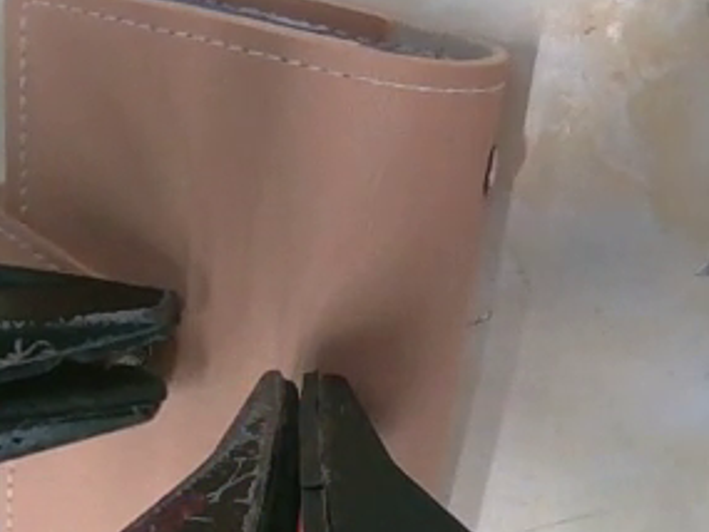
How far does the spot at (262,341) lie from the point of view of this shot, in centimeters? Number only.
15.6
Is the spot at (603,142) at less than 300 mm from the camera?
yes
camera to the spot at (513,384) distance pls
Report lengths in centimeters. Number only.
15.6
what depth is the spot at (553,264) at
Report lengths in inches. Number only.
5.8
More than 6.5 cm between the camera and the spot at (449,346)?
yes
